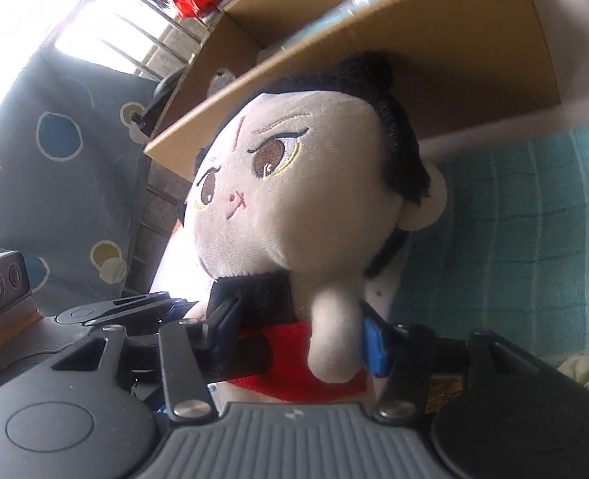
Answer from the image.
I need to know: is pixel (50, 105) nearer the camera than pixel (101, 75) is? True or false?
true

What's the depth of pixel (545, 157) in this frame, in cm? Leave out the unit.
17

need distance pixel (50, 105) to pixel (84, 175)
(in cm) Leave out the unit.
38

